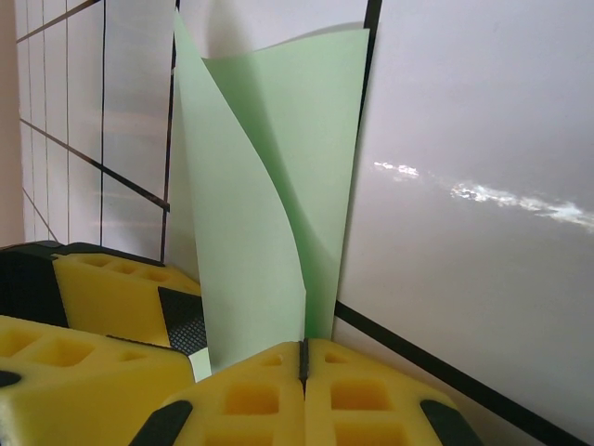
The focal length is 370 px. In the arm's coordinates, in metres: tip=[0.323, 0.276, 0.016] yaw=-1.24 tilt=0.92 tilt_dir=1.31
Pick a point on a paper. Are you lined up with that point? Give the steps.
Paper: at (281, 102)
Going straight down, the gripper lands at: (320, 356)
Error right in the image: about -0.010 m
Error up in the image: about 0.068 m
Image right, in the arm's axes = (cos(yaw), sin(yaw)) = (cos(-1.24), sin(-1.24)) = (0.325, -0.946)
Image up, in the arm's axes = (-sin(yaw), cos(yaw)) = (0.946, 0.325)
Move = error right * image right + error up * image up = -0.010 * (0.325, -0.946) + 0.068 * (0.946, 0.325) = (0.061, 0.032) m
New position = tip + move = (0.323, 0.276) + (0.061, 0.032) = (0.384, 0.308) m
Distance to move = sqrt(0.061^2 + 0.032^2) = 0.069 m
Lined up (within 0.02 m)? 0.069 >= 0.02, so no
